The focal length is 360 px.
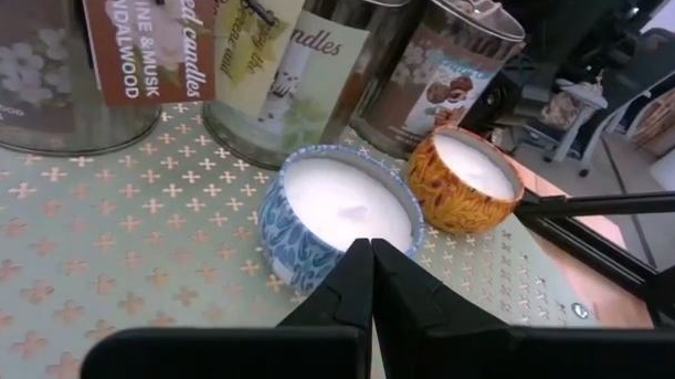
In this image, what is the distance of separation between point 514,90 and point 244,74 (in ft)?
1.306

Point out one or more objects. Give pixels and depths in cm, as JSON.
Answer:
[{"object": "orange-patterned candle", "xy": [464, 178], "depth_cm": 18.9}, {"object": "blue-patterned candle", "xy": [339, 212], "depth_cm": 14.0}]

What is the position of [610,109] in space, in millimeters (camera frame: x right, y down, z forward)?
(1468, -427, 1904)

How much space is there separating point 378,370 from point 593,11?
18.52 inches

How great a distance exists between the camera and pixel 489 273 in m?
0.199

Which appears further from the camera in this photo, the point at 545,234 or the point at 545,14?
the point at 545,234

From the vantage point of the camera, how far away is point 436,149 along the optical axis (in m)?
0.194

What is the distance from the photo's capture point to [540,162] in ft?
7.184

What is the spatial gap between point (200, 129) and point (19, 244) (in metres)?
0.091

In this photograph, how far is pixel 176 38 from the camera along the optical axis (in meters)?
0.113

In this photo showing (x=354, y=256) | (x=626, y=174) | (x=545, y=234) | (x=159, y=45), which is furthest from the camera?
(x=626, y=174)

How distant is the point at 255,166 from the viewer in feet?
0.608

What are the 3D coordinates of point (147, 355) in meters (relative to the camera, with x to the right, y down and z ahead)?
(-0.019, 0.017, 0.035)

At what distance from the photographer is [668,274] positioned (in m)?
0.503

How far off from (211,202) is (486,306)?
0.478 ft

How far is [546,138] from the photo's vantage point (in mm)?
2058

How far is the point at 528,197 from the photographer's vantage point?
0.543 meters

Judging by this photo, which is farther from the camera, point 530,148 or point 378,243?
point 530,148
